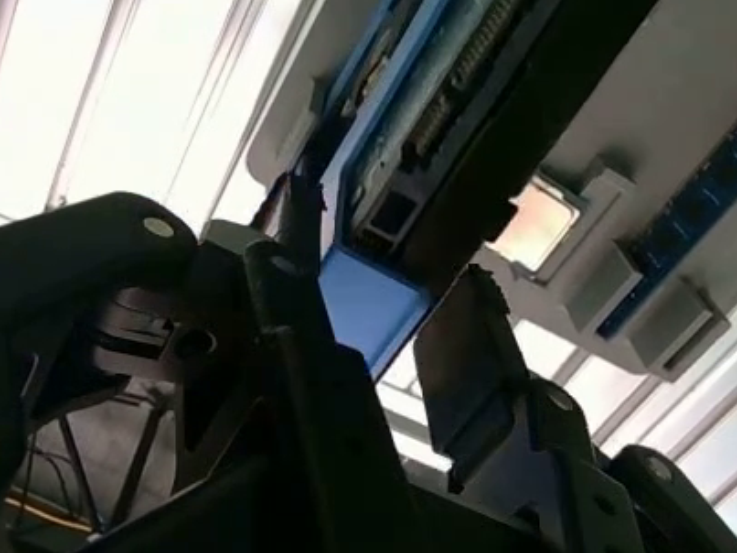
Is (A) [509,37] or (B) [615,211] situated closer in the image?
(A) [509,37]

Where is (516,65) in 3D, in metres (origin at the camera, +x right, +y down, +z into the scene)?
(0.024, -0.035, 0.123)

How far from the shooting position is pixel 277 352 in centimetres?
8.9

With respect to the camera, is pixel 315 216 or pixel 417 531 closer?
pixel 417 531

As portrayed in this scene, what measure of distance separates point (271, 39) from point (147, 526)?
232mm

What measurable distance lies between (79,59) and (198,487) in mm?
241

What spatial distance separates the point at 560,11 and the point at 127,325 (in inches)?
3.24

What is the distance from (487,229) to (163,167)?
0.194 metres

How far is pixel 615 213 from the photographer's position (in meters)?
0.289

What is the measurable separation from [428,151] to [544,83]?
2.2 cm

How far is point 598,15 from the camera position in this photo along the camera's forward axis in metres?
0.118

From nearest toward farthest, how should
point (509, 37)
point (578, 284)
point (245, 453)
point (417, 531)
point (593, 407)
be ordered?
1. point (417, 531)
2. point (245, 453)
3. point (509, 37)
4. point (578, 284)
5. point (593, 407)

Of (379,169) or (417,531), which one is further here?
(379,169)

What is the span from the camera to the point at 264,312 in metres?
0.098

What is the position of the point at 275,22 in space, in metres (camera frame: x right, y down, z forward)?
(-0.034, -0.093, 0.268)

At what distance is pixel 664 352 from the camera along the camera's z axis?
0.304 metres

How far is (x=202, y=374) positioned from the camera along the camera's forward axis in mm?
104

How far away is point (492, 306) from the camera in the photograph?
0.142 m

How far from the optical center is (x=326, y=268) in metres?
0.130

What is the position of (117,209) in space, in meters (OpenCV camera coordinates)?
(-0.036, -0.010, 0.103)

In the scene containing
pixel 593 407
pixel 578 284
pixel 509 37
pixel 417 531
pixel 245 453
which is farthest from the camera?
pixel 593 407

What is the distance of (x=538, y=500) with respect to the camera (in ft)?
0.318

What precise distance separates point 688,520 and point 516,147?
0.215 feet
